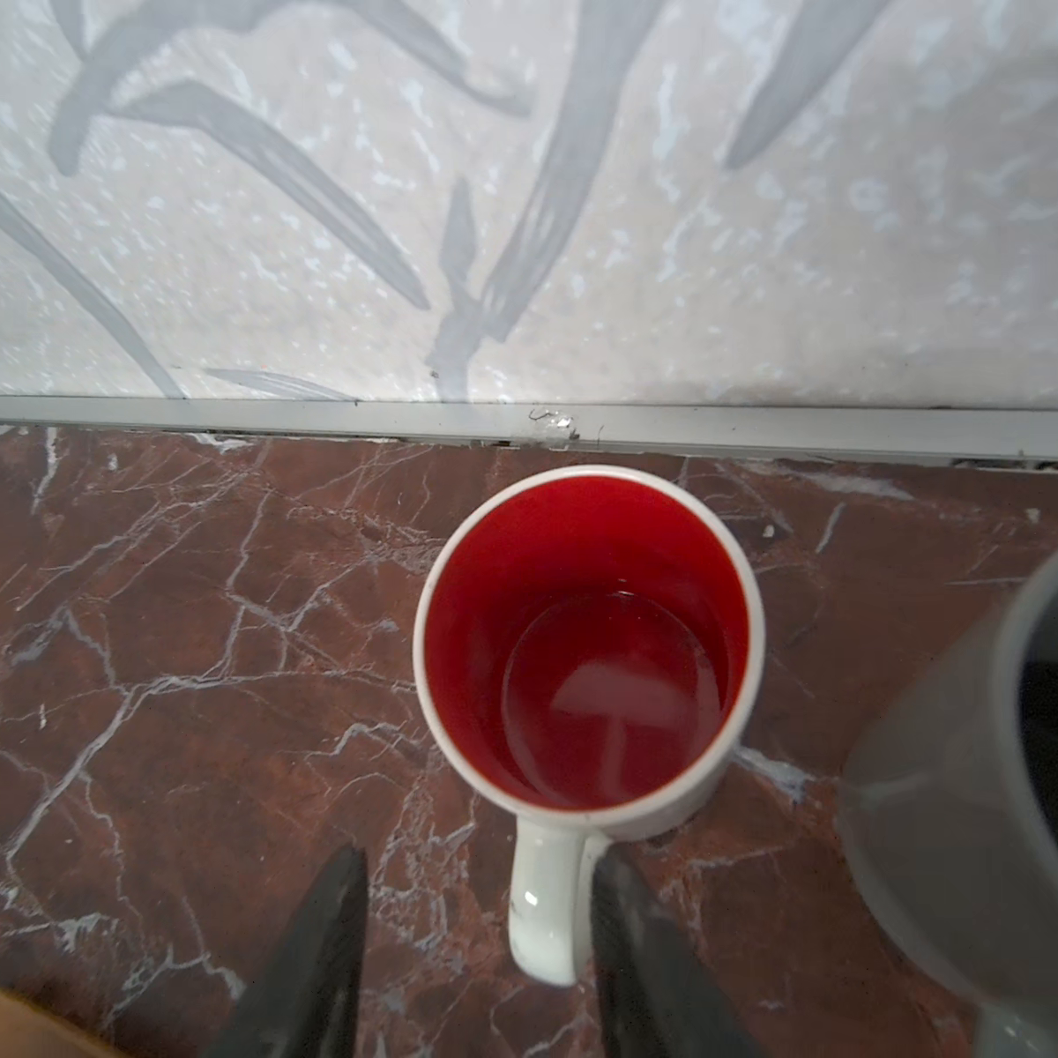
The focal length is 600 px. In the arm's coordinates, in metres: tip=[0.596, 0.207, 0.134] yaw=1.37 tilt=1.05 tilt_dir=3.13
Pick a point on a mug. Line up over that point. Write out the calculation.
Mug: at (590, 611)
Spot straight below the gripper: (532, 888)
Gap right in the image ~ 0.014 m
Gap up in the image ~ 0.087 m
Image right, in the arm's axes = (cos(yaw), sin(yaw)) = (cos(1.37), sin(1.37)) = (0.199, 0.980)
Image up, in the arm's axes = (-sin(yaw), cos(yaw)) = (-0.980, 0.199)
Move = gap right * image right + gap up * image up = 0.014 * (0.199, 0.980) + 0.087 * (-0.980, 0.199) = (-0.082, 0.031) m
New position = tip + move = (0.596, 0.207) + (-0.082, 0.031) = (0.514, 0.238) m
Length of the move = sqrt((-0.082)**2 + 0.031**2) = 0.088 m
Lined up to begin with (within 0.02 m)? 0.088 >= 0.02, so no
